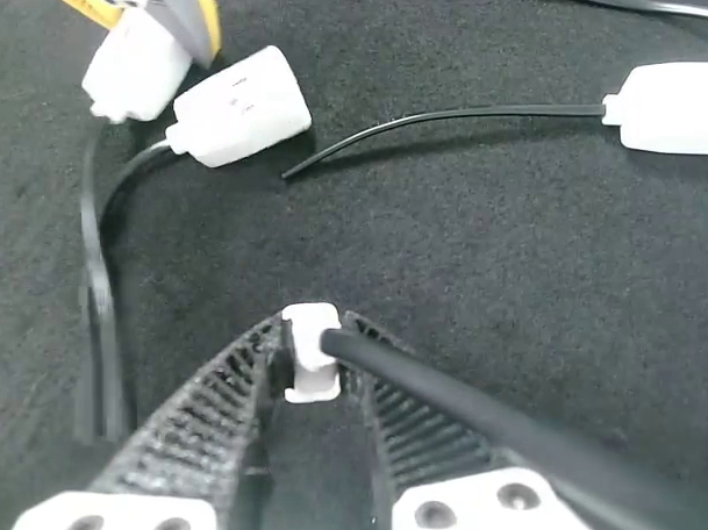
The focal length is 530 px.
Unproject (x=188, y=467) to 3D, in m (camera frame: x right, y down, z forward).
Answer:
(-0.026, 0.032, 0.084)

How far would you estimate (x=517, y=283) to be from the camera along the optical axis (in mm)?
188

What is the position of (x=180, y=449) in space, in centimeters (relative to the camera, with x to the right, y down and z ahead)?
(-2.8, 3.0, 8.7)

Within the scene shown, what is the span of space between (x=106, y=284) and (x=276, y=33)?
13.3 cm

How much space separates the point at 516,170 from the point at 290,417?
12.5cm

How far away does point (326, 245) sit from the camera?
20.0cm

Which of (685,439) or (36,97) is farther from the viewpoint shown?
(36,97)

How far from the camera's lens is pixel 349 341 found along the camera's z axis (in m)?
0.113

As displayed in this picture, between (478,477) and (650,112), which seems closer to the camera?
(478,477)

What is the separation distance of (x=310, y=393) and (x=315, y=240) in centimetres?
8.4

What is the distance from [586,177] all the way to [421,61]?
8.5 centimetres

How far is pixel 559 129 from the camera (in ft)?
0.687

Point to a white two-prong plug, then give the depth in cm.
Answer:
[308, 356], 12.5 cm

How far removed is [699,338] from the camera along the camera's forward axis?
0.176m

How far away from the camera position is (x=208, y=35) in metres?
0.207

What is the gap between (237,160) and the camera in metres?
0.217

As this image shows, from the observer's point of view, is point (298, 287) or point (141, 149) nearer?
point (298, 287)

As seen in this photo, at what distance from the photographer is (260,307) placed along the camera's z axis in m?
0.194
